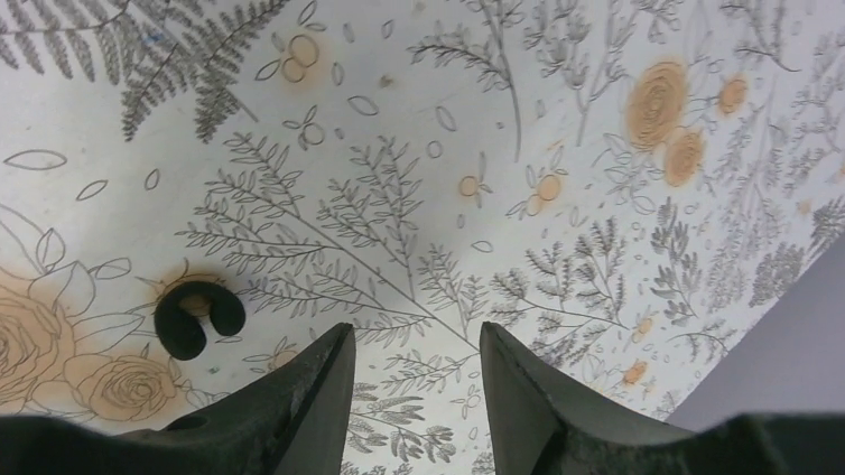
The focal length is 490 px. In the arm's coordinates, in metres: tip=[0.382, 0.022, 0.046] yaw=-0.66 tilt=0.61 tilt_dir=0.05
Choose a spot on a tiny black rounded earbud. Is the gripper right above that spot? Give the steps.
Tiny black rounded earbud: at (178, 329)
Going straight down, the gripper lands at: (362, 273)
Gap right in the picture ≈ -0.065 m
Gap up in the picture ≈ 0.002 m
Picture right, in the arm's axes = (cos(yaw), sin(yaw)) = (cos(-0.66), sin(-0.66)) = (0.790, -0.613)
Picture up, in the arm's axes = (-sin(yaw), cos(yaw)) = (0.613, 0.790)
Move = gap right × picture right + gap up × picture up = -0.065 × (0.790, -0.613) + 0.002 × (0.613, 0.790) = (-0.050, 0.041) m
Goal = tip + move = (0.382, 0.022) + (-0.050, 0.041) = (0.332, 0.063) m
Distance to move = √((-0.050)² + 0.041²) = 0.065 m
Lined up (within 0.02 m)? 0.065 ≥ 0.02, so no
